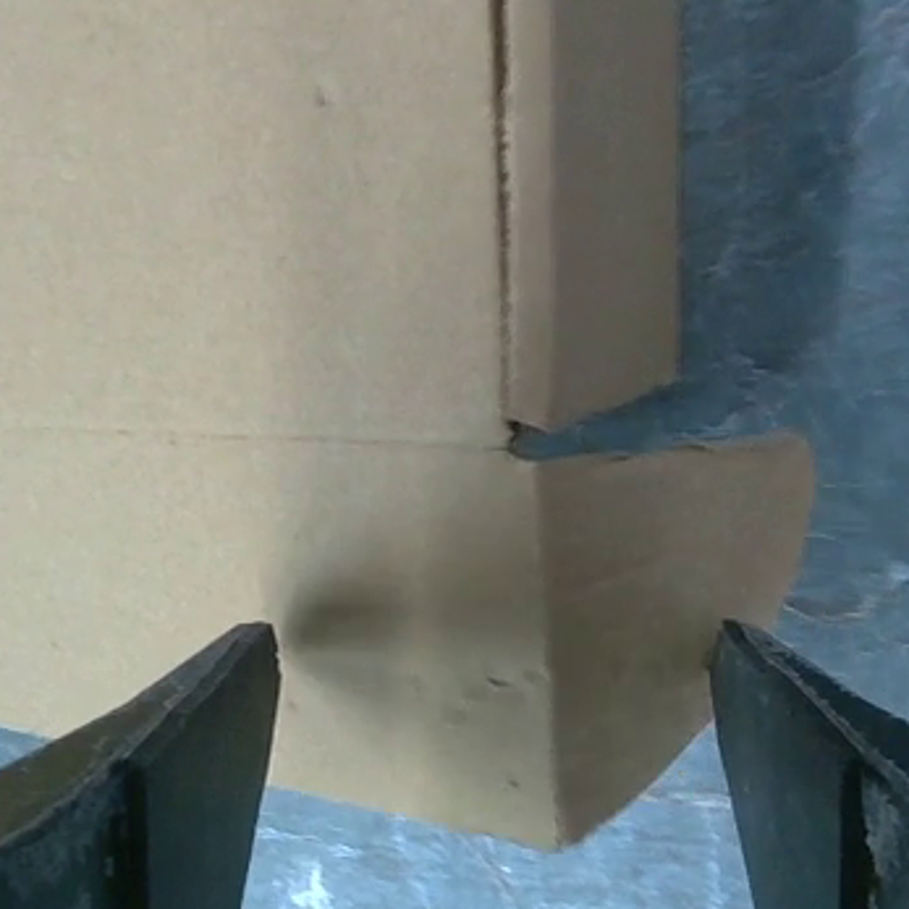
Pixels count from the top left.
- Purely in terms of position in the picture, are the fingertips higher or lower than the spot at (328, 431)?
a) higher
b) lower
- b)
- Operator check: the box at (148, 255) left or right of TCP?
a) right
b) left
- b)
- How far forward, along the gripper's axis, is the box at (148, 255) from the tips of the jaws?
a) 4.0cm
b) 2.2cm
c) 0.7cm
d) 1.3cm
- a)
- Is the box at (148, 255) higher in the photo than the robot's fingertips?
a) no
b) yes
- b)
